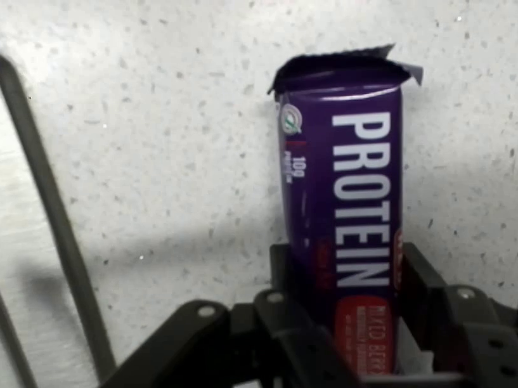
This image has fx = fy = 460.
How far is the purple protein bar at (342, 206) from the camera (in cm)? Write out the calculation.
Real size ≈ 3.6 cm
Edges: (283, 201), (400, 212)
Size in pixels = √((400 - 283)² + (212 - 201)²) = 118 px
Depth = focal length · real size / size in pixels = 460 · 3.6 / 118 = 14.0 cm
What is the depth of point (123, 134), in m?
0.17
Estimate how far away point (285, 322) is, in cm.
11.1
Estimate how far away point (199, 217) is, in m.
0.17
